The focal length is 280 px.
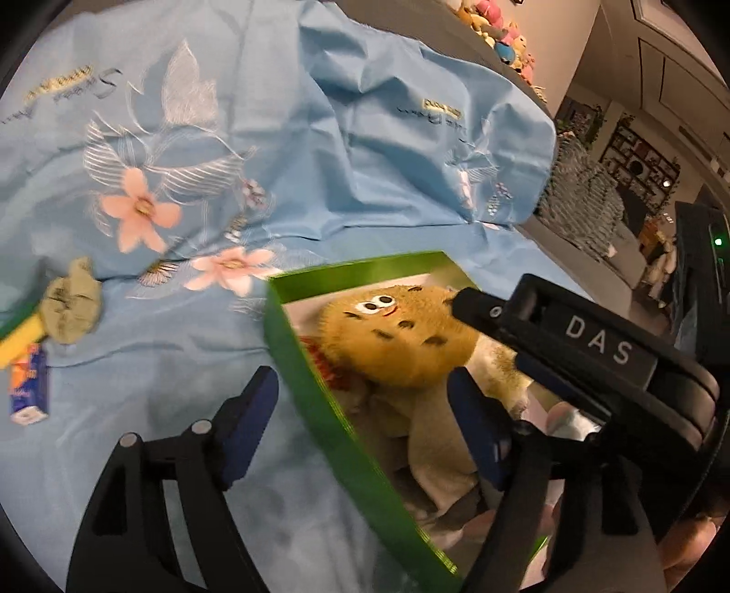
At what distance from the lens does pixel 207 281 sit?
0.882 ft

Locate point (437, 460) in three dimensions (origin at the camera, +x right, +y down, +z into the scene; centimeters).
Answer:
(4.7, 10.7, 15.7)

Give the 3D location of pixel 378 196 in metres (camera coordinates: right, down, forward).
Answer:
(0.021, -0.161, 0.422)

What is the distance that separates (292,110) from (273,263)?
17.9 centimetres

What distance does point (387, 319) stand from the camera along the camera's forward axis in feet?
0.69

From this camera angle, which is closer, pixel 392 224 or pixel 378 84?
pixel 378 84

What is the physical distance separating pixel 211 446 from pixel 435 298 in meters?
0.20

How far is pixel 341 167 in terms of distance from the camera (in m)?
0.37

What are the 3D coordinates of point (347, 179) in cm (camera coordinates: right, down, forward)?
(-2.7, -17.2, 38.0)

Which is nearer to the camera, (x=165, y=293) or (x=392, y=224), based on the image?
(x=165, y=293)

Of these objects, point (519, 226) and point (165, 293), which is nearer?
point (165, 293)

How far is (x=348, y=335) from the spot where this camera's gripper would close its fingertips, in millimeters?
53

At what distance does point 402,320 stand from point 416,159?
300 millimetres

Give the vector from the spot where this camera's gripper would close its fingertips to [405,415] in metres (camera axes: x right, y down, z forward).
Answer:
(0.028, 0.048, 0.055)

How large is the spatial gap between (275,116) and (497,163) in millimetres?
477

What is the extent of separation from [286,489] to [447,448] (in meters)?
0.12

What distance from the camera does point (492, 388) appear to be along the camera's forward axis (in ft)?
0.62

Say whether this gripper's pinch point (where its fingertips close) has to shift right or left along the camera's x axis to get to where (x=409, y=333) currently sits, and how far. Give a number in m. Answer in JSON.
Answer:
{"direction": "right", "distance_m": 0.031}

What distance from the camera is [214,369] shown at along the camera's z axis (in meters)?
0.21

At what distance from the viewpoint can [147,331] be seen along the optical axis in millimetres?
203

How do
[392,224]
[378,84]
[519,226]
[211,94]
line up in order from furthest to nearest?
[519,226] > [392,224] > [378,84] > [211,94]

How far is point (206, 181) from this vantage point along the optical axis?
0.749 feet

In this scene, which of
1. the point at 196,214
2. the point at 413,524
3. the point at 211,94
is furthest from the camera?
the point at 196,214

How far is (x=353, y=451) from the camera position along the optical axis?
0.457 feet

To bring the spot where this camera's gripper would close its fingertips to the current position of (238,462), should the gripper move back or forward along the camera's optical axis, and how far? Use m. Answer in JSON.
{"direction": "back", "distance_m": 0.059}

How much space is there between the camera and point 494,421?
0.08 meters

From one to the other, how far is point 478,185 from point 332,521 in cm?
62.4
